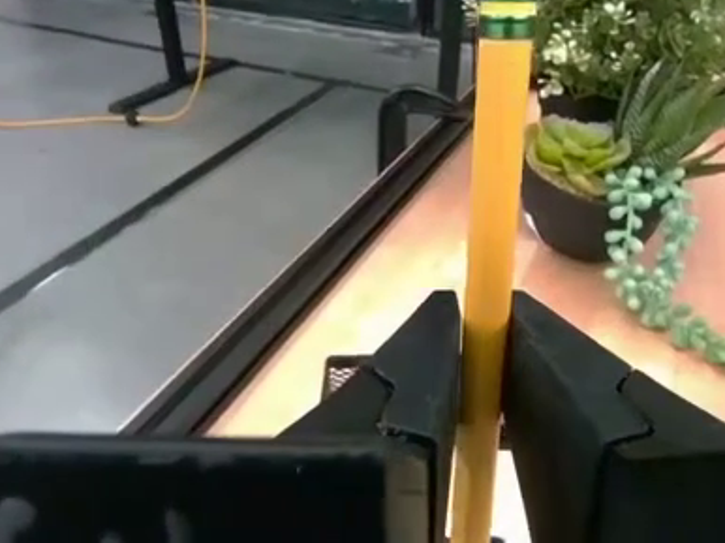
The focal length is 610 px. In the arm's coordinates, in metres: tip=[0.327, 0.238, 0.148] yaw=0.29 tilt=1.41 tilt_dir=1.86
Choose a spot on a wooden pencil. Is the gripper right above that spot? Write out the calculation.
Wooden pencil: pixel (494, 111)
Going straight down, the gripper lands at: (479, 316)
Error right in the image ≈ -0.001 m
Error up in the image ≈ -0.008 m (as if seen from straight overhead; perspective puts the point's pixel above the landing spot)
Image right, in the arm's axes = (cos(yaw), sin(yaw)) = (cos(0.29), sin(0.29)) = (0.958, 0.286)
Image up, in the arm's axes = (-sin(yaw), cos(yaw)) = (-0.286, 0.958)
Move = error right × image right + error up × image up = -0.001 × (0.958, 0.286) + (-0.008) × (-0.286, 0.958) = (0.001, -0.008) m
Target = tip + move = (0.327, 0.238) + (0.001, -0.008) = (0.328, 0.230) m
Distance to move = √(0.001² + (-0.008)²) = 0.008 m
Lined up (within 0.02 m)? 0.008 < 0.02, so yes
